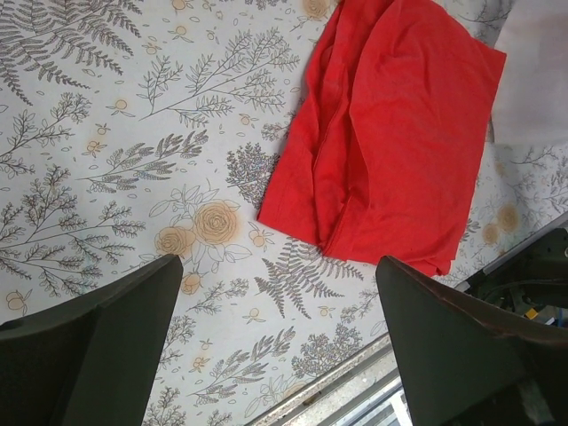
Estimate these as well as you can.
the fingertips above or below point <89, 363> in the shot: above
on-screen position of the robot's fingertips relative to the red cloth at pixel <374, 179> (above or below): below
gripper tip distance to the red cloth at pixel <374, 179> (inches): 9
